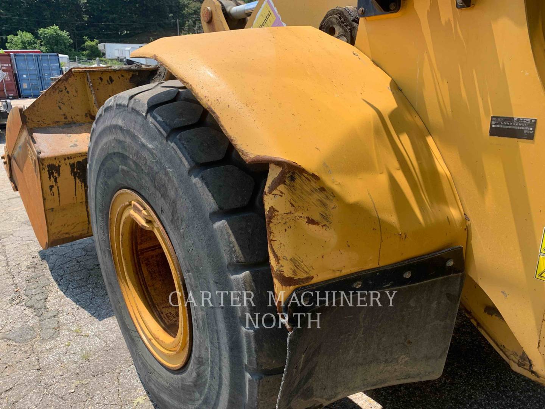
Need the closer of the wheel rim @ [150, 279] and the serial number plate @ [513, 127] to the camera.
serial number plate
depth of the point at [260, 102]
Measure in m. A rough figure will do.
1.8
Length of the straight line joining the wheel rim @ [150, 279] and the serial number plate @ [513, 127]? Measure in m. A rough figure will do.
1.5
How far is the point at [403, 306] from where the picture was taken? Measure in m. A rough figure will do.
1.9
how far is the point at [482, 119] from the point at [403, 306] in real life
Measure in m. A rough figure will do.
0.6
Need depth of the point at [486, 81] from the camera. Measure in m. A rough figure will do.
1.8
I'm checking: the point at [482, 119] further than 3 meters from the camera? Reply YES or NO.
NO.
